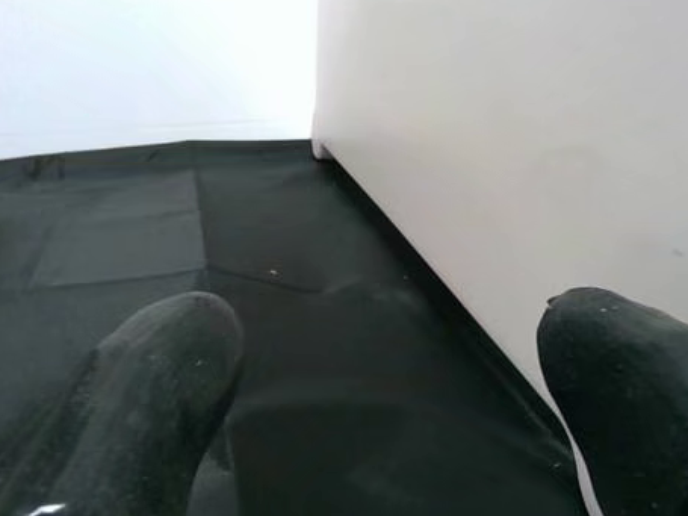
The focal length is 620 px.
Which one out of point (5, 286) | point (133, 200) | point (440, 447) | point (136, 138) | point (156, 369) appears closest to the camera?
point (156, 369)

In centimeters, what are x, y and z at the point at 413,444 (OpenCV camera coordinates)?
(2.3, 6.2, 20.4)

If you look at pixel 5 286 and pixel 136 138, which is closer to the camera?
pixel 5 286

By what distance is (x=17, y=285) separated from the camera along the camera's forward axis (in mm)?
315

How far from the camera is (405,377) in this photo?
0.241m

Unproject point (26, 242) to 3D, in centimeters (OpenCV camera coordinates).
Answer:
(-19.1, -0.9, 36.8)

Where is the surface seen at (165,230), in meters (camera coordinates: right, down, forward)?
(-0.112, -0.017, 0.387)

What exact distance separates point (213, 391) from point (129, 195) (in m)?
0.396

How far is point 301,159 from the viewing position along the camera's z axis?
0.552 m

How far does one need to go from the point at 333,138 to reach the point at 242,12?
0.450ft

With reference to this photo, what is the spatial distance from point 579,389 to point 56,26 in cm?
55.2

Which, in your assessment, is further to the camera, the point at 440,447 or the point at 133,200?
the point at 133,200

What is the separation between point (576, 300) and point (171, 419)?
0.061m

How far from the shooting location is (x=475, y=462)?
0.645 ft

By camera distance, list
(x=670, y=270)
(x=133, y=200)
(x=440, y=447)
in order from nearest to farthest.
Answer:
(x=670, y=270)
(x=440, y=447)
(x=133, y=200)

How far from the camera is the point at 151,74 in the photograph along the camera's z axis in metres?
0.547

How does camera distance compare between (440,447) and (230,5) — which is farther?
(230,5)

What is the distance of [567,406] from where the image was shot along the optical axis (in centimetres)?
9.2

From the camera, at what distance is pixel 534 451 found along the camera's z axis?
202mm

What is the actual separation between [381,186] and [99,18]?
29.7 centimetres

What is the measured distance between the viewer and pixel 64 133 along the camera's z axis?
54.7 centimetres

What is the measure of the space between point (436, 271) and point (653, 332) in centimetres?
25.0

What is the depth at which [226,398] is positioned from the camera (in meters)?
0.087
